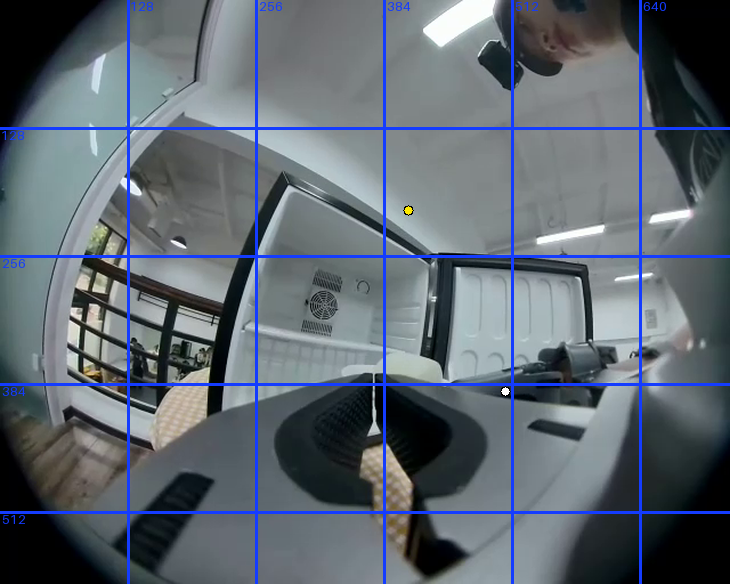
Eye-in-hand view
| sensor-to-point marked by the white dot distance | 11 centimeters |
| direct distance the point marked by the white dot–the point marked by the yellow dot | 208 centimeters |
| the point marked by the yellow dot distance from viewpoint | 188 centimeters |
